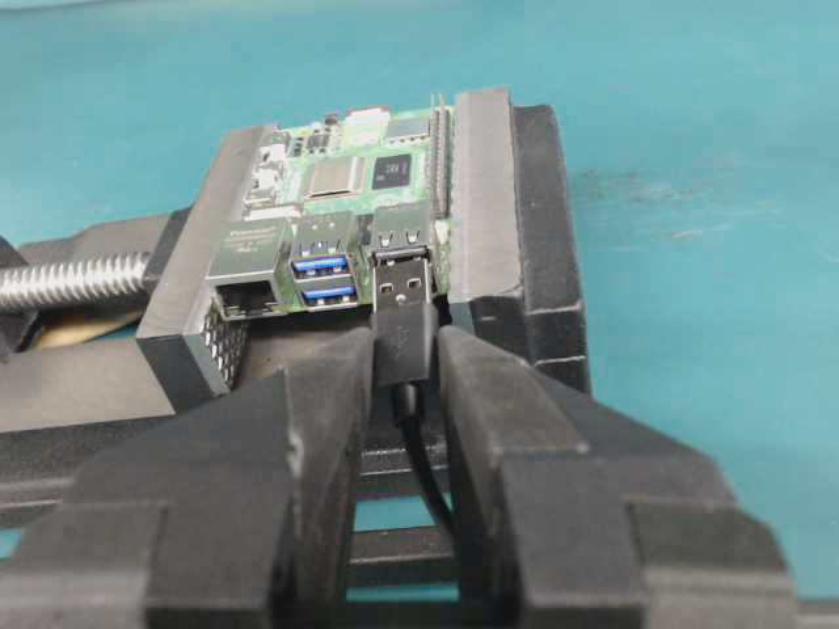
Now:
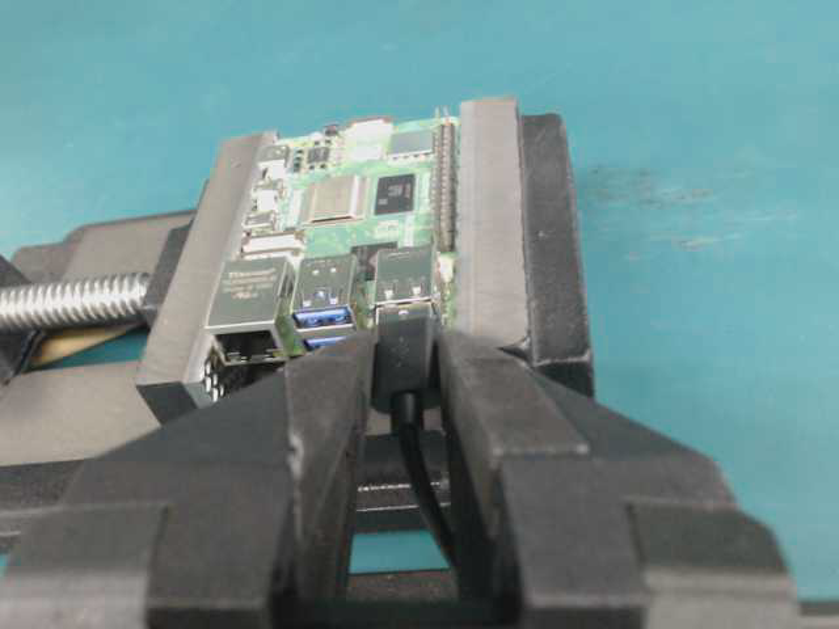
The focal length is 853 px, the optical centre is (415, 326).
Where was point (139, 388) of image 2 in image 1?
[139, 343]
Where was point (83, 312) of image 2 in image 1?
[85, 289]
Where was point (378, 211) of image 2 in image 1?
[375, 186]
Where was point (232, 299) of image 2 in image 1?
[233, 254]
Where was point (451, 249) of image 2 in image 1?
[446, 215]
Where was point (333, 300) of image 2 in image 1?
[331, 250]
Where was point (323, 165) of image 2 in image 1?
[322, 150]
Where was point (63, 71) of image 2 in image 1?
[68, 99]
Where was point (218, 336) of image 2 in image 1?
[218, 287]
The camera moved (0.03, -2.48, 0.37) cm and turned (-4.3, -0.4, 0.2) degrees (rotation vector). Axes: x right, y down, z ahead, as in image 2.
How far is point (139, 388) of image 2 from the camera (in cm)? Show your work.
Match in image 1: (139, 343)
Lens distortion: small
Without the rotation = (139, 343) rotated by (4.3, 0.4, -0.2) degrees = (145, 280)
Disparity in y = 280 - 388 = -108 px
Pixels from centre = 280 - 326 = -46 px
Depth = (focal length · move down - pixels from centre · move ahead) / disparity = (853 · (-2.48) - (-46) · 0.37) / (-108) = (-2115.44 - (-17.02)) / (-108) = -2098.42 / (-108) = 19.4 cm
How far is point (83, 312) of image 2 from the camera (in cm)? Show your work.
Match in image 1: (85, 289)
Lens distortion: small
Without the rotation = (85, 289) rotated by (4.3, 0.4, -0.2) degrees = (90, 226)
Disparity in y = 226 - 312 = -86 px
Pixels from centre = 226 - 326 = -100 px
Depth = (focal length · move down - pixels from centre · move ahead) / disparity = (853 · (-2.48) - (-100) · 0.37) / (-86) = (-2115.44 - (-37)) / (-86) = -2078.44 / (-86) = 24.2 cm
